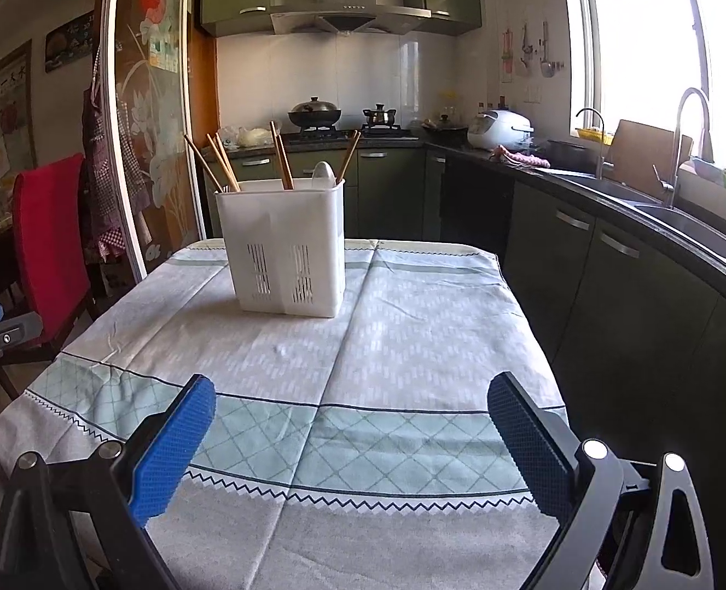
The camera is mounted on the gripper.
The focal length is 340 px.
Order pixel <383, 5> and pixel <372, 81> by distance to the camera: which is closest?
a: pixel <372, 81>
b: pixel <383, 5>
b
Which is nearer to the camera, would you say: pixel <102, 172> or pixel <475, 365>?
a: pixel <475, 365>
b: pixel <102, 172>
a
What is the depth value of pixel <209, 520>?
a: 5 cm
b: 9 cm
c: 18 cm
c
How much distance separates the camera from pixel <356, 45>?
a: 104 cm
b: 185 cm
b
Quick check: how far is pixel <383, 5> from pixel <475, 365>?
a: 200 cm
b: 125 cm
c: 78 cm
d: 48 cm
a
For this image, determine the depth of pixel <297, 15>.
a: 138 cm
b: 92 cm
a
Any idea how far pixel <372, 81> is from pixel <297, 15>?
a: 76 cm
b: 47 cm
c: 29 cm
a
